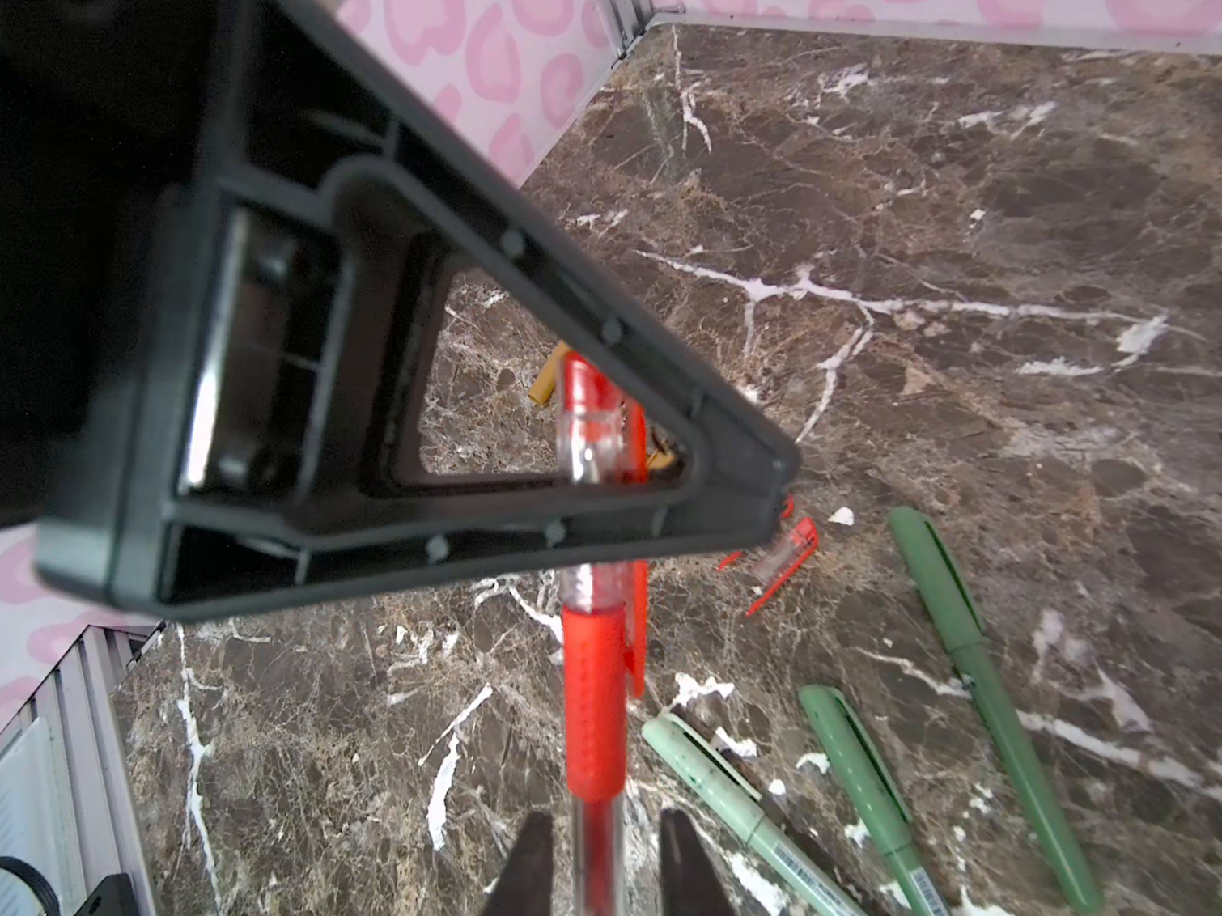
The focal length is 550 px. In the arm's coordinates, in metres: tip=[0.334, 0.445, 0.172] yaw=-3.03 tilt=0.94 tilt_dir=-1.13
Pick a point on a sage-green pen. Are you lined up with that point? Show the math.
Sage-green pen: pixel (931, 564)
Going straight down, the gripper lands at: (594, 797)
Gap right in the picture ≈ 0.082 m
Gap up in the picture ≈ 0.069 m
Picture right, in the arm's axes = (cos(yaw), sin(yaw)) = (cos(-3.03), sin(-3.03)) = (-0.994, -0.111)
Picture up, in the arm's axes = (-sin(yaw), cos(yaw)) = (0.111, -0.994)
Move = gap right × picture right + gap up × picture up = 0.082 × (-0.994, -0.111) + 0.069 × (0.111, -0.994) = (-0.074, -0.078) m
Goal = tip + move = (0.334, 0.445) + (-0.074, -0.078) = (0.260, 0.367) m
Distance to move = √((-0.074)² + (-0.078)²) = 0.108 m
Lined up (within 0.02 m)? 0.108 ≥ 0.02, so no
